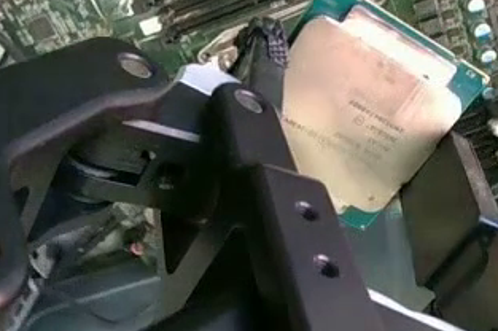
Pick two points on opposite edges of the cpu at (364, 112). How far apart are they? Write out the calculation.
Real span: about 4.0 cm
Endpoints: (287, 62), (429, 154)
Apparent span = sqrt((429 - 287)^2 + (154 - 62)^2) = 169 px
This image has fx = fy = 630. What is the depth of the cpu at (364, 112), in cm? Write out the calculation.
Depth = focal length * real span / apparent span = 630 * 4.0 / 169 = 14.9 cm
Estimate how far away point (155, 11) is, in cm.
31.0
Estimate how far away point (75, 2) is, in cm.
32.0
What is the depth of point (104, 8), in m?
0.322
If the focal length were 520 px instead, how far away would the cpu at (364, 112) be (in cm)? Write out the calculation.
Depth = focal length * real span / apparent span = 520 * 4.0 / 169 = 12.3 cm
